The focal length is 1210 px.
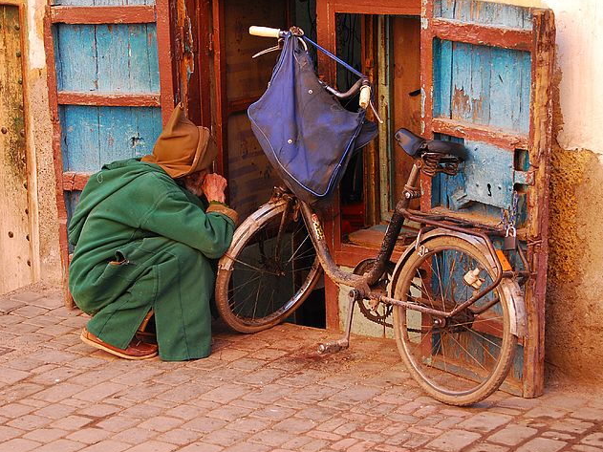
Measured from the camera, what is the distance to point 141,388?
6485mm

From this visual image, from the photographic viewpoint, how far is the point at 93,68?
7.45m

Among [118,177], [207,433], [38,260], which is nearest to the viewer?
[207,433]

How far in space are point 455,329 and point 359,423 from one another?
83cm

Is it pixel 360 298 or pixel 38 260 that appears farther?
pixel 38 260

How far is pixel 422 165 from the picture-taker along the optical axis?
20.7 ft

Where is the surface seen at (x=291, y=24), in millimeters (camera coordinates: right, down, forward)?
(-65, -1378, 8251)

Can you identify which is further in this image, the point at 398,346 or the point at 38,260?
the point at 38,260

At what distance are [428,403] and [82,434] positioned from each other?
175 cm

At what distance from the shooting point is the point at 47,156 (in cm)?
833

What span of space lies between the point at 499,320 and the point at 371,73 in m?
2.15

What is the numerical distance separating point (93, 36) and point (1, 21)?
4.48 ft

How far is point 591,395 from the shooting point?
246 inches

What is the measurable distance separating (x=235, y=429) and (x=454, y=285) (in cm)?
146

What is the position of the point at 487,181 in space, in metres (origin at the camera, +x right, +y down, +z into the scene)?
(0.95, -0.23, 6.16)

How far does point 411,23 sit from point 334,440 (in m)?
2.93

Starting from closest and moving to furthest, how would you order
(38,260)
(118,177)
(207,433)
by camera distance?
(207,433)
(118,177)
(38,260)

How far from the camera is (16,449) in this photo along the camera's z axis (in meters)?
5.67

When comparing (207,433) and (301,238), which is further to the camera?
(301,238)

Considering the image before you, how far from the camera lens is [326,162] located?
6.76 m

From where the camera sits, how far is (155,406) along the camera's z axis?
6.21m

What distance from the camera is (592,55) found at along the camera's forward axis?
237 inches

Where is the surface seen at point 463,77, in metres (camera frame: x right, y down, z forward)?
(0.84, -0.76, 6.25)
